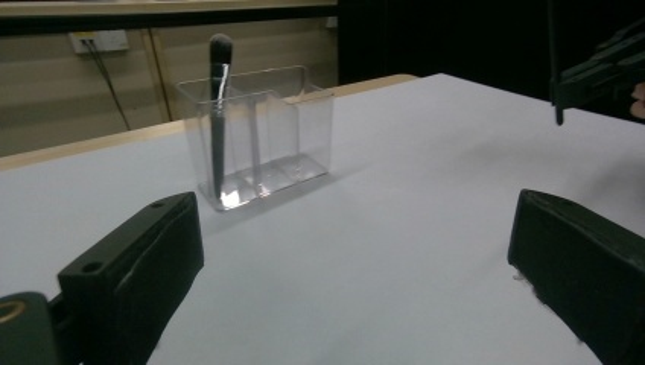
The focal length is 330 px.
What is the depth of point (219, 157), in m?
0.263
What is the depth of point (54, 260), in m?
0.238
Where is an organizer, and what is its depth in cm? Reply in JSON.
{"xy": [259, 133], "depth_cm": 27.5}
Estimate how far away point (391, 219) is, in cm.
29.0
